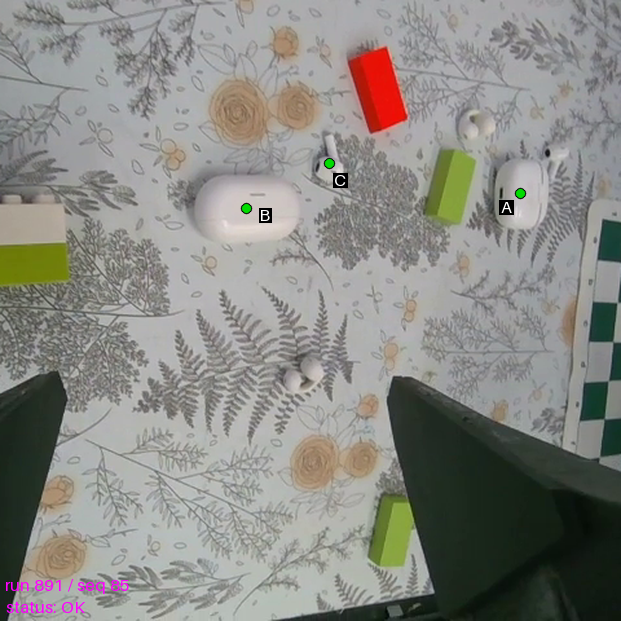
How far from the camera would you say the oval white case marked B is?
Approx. 322 millimeters
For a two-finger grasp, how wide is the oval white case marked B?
Approx. 39 millimeters
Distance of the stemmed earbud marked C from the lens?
Approx. 358 millimeters
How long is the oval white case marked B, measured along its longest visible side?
Approx. 67 millimeters
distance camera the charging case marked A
Approx. 417 millimeters
